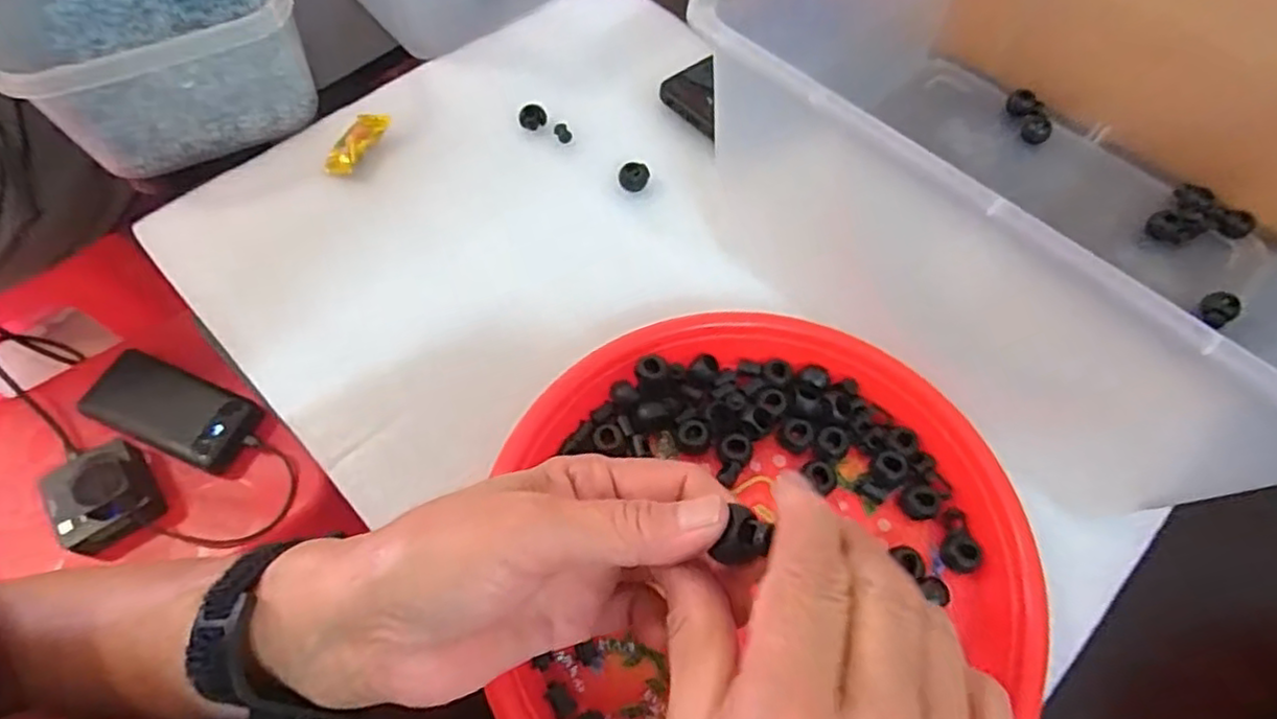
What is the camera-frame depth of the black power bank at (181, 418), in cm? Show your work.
Opposite edges: (99, 377), (245, 444)
Physical size across the view ~ 15.1 cm
Size in the image = sqrt((245 - 99)**2 + (444 - 377)**2) = 161 px
Focal length ~ 690 px
Distance from the camera = focal length * physical size / size in the image = 690 * 15.1 / 161 = 64.7 cm
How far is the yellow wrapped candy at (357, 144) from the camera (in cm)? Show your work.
Opposite edges: (381, 113), (331, 175)
Physical size across the view ~ 5.1 cm
Size in the image = sqrt((381 - 331)**2 + (175 - 113)**2) = 80 px
Distance from the camera = focal length * physical size / size in the image = 690 * 5.1 / 80 = 44.0 cm
